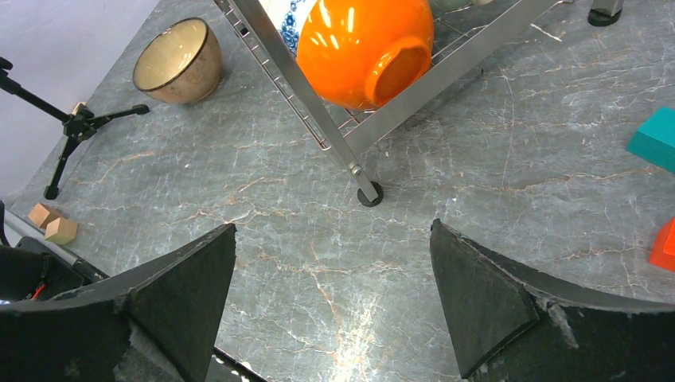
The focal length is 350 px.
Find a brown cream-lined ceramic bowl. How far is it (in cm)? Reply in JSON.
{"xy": [186, 79], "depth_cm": 43.4}
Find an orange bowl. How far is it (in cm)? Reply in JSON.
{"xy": [366, 37], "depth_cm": 23.0}
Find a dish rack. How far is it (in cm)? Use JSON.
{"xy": [326, 121], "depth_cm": 21.3}
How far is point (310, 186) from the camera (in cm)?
35.0
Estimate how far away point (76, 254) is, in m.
0.46
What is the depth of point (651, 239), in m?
0.22
